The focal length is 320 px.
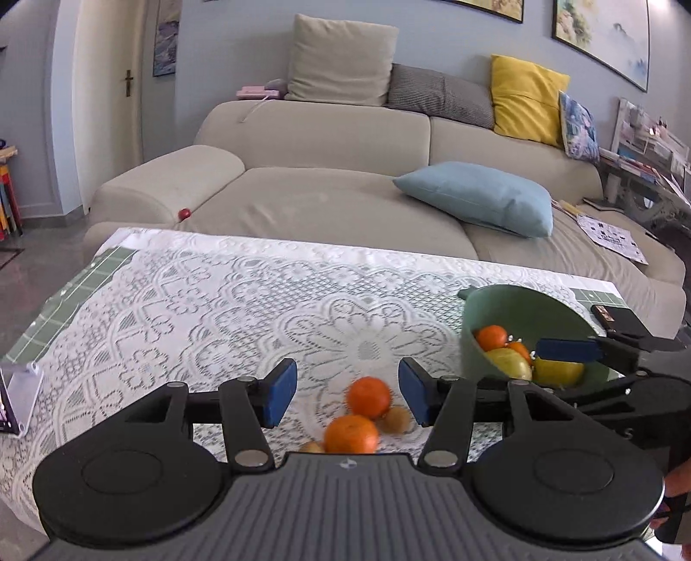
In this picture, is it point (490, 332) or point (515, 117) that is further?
point (515, 117)

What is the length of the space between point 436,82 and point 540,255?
93.2 centimetres

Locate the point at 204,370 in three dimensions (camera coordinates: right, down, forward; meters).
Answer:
(-0.161, 0.093, 0.331)

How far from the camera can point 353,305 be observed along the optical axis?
1.529ft

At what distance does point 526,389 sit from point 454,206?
802 millimetres

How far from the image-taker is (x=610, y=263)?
2.457 feet

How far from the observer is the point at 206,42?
1113mm

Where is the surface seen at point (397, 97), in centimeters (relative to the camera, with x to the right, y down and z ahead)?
(21.5, -81.6, 119.2)

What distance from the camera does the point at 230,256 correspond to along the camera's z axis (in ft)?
1.82

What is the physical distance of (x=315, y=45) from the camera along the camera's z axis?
106.4cm

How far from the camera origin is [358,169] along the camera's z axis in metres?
1.23

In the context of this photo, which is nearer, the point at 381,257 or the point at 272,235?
the point at 381,257

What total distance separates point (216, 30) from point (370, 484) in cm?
176.4

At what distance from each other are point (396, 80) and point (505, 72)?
0.52 metres

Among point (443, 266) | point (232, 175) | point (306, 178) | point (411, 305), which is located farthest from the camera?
point (232, 175)

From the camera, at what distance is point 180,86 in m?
1.23

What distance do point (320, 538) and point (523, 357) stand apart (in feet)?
1.21

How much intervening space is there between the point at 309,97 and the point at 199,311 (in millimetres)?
1141

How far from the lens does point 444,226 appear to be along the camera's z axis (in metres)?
0.78

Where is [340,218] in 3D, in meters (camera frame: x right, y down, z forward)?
(-0.015, -0.163, 0.738)

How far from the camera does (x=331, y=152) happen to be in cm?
120.7

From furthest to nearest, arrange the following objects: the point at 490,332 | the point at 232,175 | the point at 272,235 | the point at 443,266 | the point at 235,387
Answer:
the point at 232,175
the point at 272,235
the point at 443,266
the point at 490,332
the point at 235,387

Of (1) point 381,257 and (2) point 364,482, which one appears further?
(1) point 381,257
